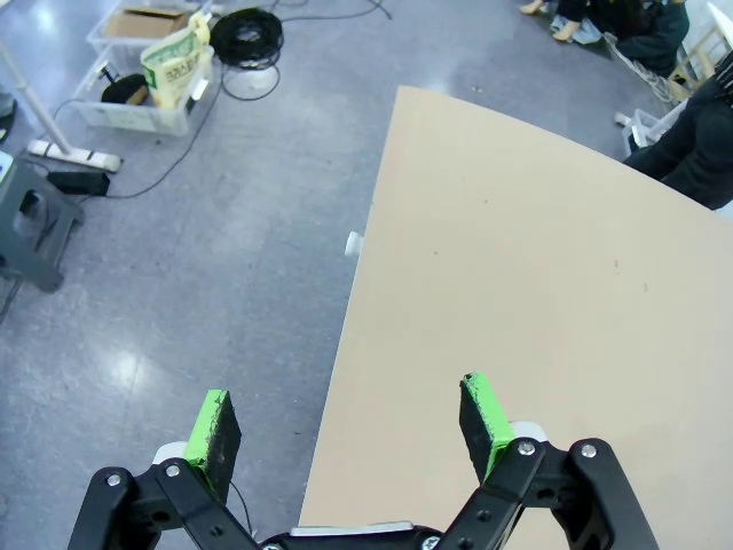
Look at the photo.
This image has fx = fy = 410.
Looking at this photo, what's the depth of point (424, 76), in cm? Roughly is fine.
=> Approximately 176 cm
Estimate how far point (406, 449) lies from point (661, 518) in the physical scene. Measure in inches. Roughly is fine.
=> Approximately 14 in
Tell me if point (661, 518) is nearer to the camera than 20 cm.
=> No
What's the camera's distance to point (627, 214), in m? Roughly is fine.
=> Approximately 0.50 m
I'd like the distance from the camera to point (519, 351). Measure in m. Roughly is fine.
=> Approximately 0.42 m
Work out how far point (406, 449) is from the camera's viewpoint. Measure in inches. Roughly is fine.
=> Approximately 15 in
